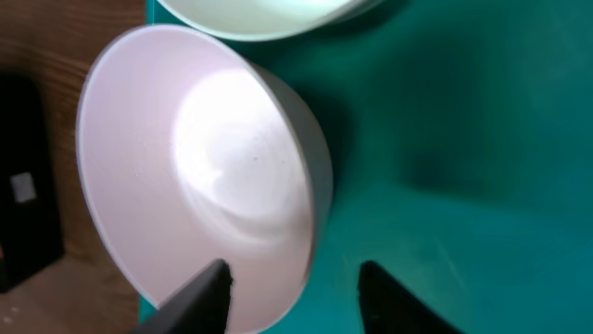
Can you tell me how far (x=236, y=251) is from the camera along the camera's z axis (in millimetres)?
158

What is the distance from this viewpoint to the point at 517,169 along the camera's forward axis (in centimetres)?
10.6

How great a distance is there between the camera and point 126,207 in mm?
149

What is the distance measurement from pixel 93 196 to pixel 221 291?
94 millimetres

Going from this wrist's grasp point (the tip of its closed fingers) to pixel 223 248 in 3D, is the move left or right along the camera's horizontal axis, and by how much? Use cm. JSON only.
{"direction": "left", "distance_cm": 3.7}

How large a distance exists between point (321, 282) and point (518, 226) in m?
0.090

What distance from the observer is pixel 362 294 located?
0.094 m

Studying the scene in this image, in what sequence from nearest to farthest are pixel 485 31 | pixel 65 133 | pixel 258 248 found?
pixel 485 31, pixel 258 248, pixel 65 133

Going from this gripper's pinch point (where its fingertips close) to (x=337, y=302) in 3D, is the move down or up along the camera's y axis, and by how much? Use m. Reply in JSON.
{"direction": "down", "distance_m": 0.035}

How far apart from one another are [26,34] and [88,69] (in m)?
0.075

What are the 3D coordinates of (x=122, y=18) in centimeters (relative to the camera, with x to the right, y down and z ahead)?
(-10.2, -8.8, 17.7)

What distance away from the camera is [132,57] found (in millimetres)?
121

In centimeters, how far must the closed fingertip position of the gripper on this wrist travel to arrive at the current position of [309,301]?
7.6

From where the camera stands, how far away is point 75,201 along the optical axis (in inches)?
9.71

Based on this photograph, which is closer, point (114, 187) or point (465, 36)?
point (465, 36)

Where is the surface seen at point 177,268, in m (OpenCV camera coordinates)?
(-0.059, 0.052, 0.153)

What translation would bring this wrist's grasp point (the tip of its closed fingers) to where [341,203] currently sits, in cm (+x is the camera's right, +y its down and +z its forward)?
(2.2, -1.7, 4.5)

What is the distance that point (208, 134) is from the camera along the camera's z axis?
0.152 meters

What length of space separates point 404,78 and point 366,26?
25 millimetres

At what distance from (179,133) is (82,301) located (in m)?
0.242

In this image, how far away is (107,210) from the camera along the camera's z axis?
0.474 feet

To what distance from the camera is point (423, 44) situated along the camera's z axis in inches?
4.35

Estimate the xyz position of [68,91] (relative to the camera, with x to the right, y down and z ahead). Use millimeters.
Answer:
(-165, -54, 218)

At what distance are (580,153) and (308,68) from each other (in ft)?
0.334

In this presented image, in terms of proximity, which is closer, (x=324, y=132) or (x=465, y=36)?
(x=465, y=36)

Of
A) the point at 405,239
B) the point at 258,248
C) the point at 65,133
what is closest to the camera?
the point at 405,239

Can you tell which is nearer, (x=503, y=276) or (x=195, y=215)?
(x=503, y=276)
